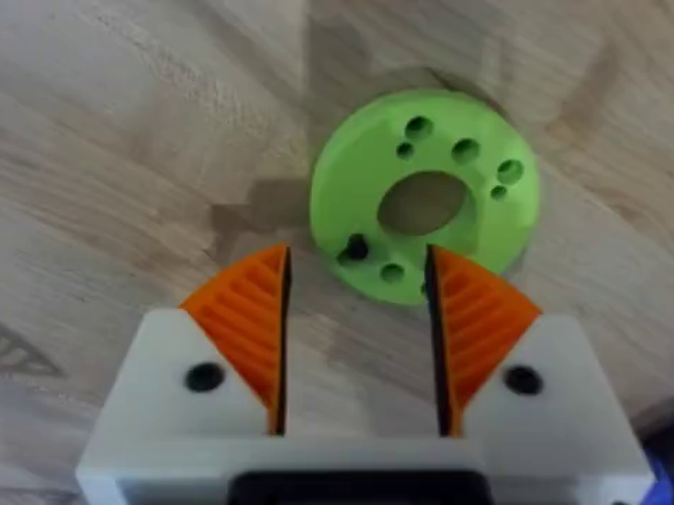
Judging by eye, the lime-green disc at (424, 194) is 20.7cm from the camera.
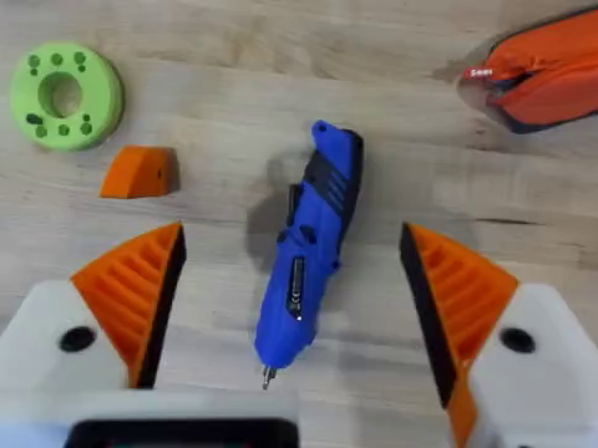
Judging by eye, the surface at (399, 71) is 38.2cm from the camera.
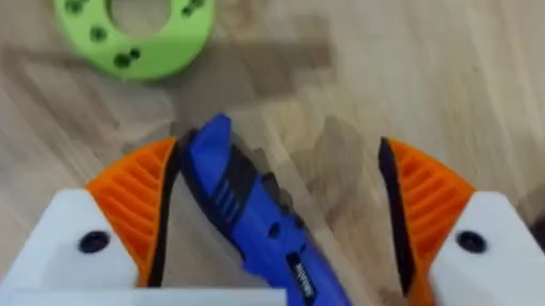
Judging by eye, the blue screwdriver at (257, 227) is 27.0cm from the camera.
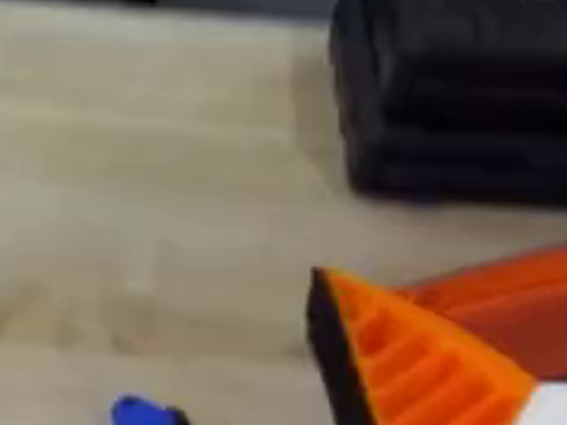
Judging by eye, the surface at (556, 318) is 47.0cm from the camera.
